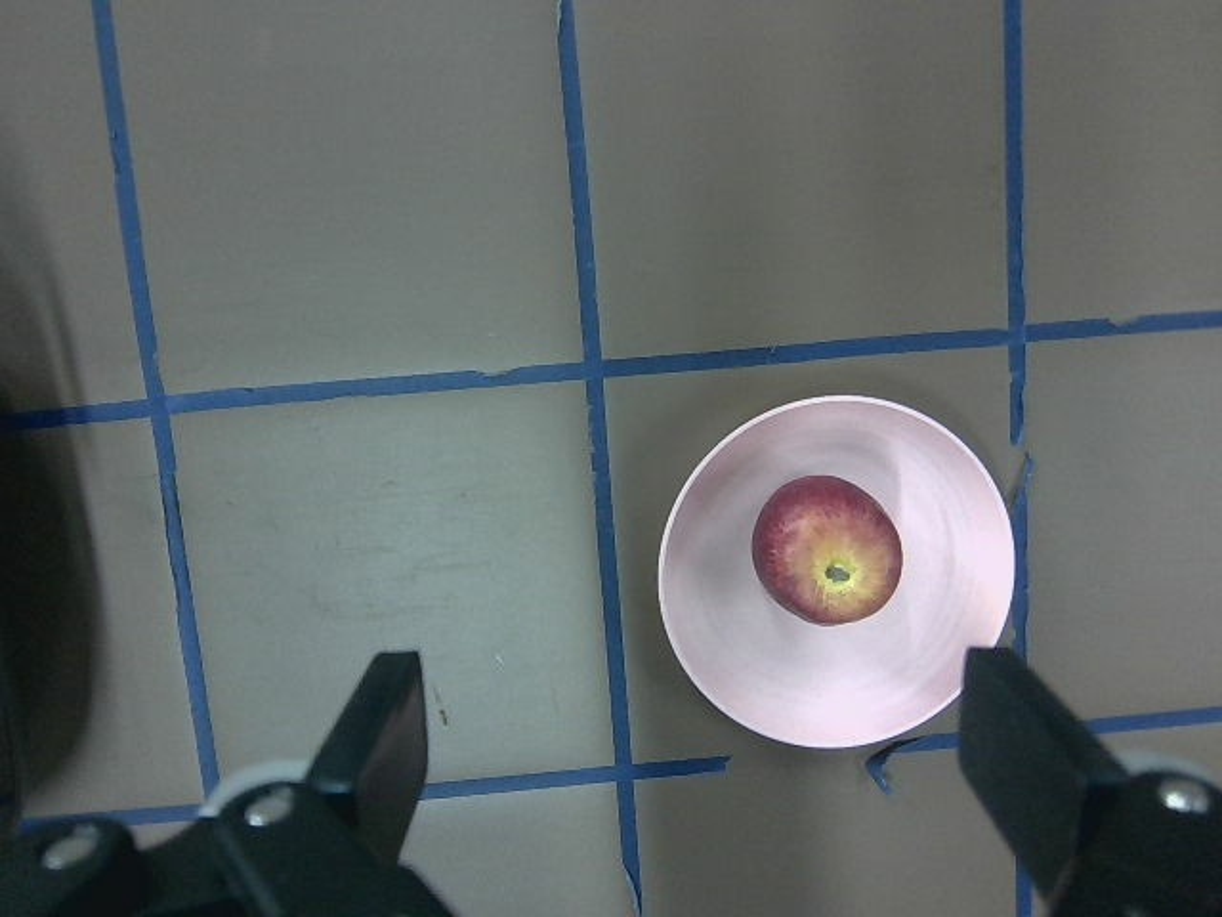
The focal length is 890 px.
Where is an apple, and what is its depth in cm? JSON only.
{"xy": [825, 543], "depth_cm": 43.4}
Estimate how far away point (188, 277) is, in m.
0.47
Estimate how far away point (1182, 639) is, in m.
0.53
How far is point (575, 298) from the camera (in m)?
0.49
